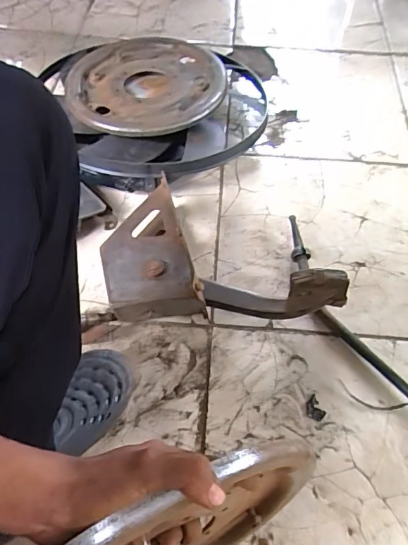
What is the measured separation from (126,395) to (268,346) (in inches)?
8.71

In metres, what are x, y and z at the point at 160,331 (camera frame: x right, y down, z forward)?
(-0.068, 0.092, 0.696)

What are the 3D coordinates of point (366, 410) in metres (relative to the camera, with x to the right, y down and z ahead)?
(0.227, 0.192, 0.616)

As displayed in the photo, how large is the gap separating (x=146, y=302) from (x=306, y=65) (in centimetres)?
70.2

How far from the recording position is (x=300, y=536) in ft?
1.767

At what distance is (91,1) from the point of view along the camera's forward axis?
1.153 m

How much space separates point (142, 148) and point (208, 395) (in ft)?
1.409

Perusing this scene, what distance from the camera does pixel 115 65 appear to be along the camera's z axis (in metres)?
0.866

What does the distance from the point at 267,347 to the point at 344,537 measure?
10.21 inches

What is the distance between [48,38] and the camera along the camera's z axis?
3.607 feet

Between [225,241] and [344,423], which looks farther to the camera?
[225,241]

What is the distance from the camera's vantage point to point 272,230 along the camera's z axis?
0.792 meters

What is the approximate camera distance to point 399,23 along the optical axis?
1048mm

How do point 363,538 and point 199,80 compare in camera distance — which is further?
point 199,80

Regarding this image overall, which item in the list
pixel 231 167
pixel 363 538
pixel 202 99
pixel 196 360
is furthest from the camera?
pixel 231 167

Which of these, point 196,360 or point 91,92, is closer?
point 196,360

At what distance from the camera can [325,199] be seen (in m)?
0.815

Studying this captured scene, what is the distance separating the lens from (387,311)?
0.693 metres

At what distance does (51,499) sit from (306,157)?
0.765 meters

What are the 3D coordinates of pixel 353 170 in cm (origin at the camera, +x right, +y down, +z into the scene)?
(28.5, -19.4, 84.7)

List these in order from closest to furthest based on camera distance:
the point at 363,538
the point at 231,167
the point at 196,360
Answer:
the point at 363,538
the point at 196,360
the point at 231,167

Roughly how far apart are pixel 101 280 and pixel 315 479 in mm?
434

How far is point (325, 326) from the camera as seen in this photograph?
686 mm
